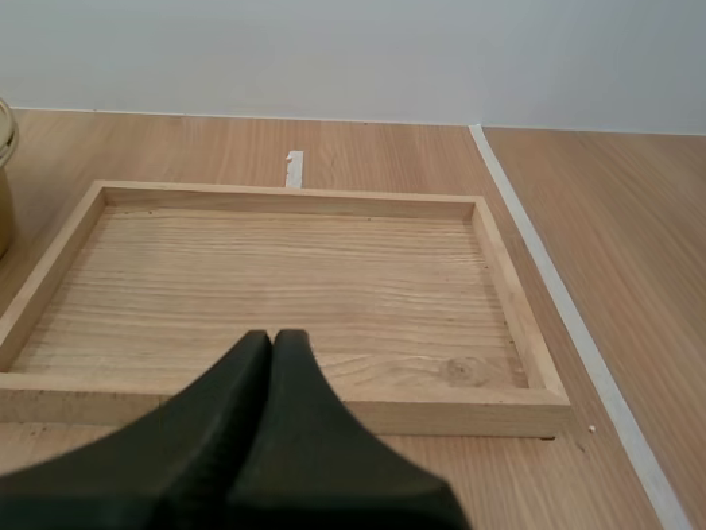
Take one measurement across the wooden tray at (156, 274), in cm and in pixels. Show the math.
True size ≈ 26.0 cm
Edge pixels: (14, 299), (532, 316)
Size in pixels = √((532 − 14)² + (316 − 299)²) = 518 px
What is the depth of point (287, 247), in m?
0.321
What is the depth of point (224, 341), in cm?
25.9
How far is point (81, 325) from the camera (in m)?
0.262
